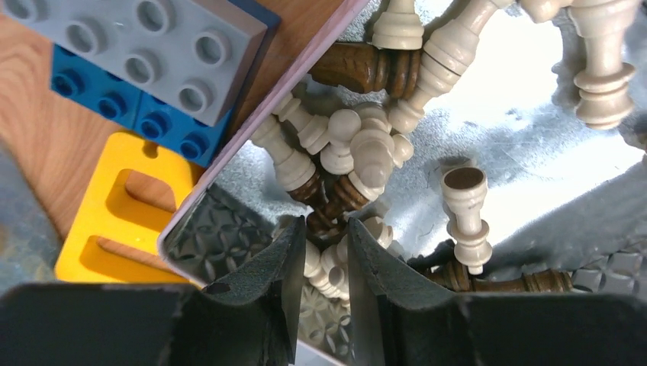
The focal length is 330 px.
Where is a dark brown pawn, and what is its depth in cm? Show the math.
Location: (367, 69)
Endpoints: (361, 93), (367, 44)
Apparent span = √((367 − 361)² + (93 − 44)²) = 49 px
Real span ≈ 1.5 cm
Distance from the camera = focal length × real span / apparent span = 330 × 1.5 / 49 = 10.1 cm
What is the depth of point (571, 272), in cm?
16.9
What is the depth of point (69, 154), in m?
0.163
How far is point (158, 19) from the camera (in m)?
0.087
